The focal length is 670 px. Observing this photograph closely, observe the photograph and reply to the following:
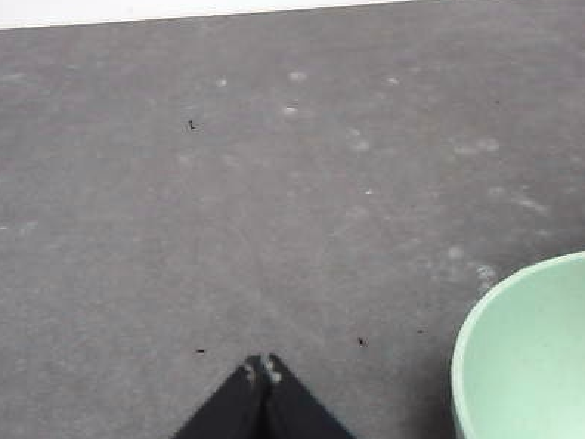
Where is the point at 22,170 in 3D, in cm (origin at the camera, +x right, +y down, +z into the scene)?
(-18.8, -3.4, 46.2)

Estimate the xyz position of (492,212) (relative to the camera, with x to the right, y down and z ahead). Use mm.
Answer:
(119, -4, 407)

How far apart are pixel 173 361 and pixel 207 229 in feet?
0.360

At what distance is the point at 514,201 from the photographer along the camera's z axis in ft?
1.366

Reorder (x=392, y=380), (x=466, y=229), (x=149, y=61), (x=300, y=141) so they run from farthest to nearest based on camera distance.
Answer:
(x=149, y=61) > (x=300, y=141) > (x=466, y=229) > (x=392, y=380)

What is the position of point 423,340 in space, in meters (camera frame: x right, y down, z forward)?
(0.061, 0.057, 0.315)

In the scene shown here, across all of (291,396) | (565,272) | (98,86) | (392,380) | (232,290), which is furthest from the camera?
(98,86)

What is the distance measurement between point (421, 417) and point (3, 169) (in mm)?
338

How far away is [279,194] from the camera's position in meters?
0.430

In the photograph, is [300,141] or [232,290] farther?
[300,141]

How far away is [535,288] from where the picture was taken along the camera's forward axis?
0.233 m

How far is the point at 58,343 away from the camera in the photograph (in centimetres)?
31.6

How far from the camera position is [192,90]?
22.67 inches

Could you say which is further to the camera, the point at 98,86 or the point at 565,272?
the point at 98,86

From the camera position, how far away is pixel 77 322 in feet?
1.077

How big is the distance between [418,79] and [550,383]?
1.262ft

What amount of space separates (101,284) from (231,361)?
3.72 inches

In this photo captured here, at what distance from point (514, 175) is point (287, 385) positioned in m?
0.362

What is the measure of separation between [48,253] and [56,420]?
0.128 meters

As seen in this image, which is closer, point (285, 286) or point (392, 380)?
point (392, 380)

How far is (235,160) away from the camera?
470 millimetres

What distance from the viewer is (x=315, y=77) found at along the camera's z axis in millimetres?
595

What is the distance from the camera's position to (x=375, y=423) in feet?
0.900
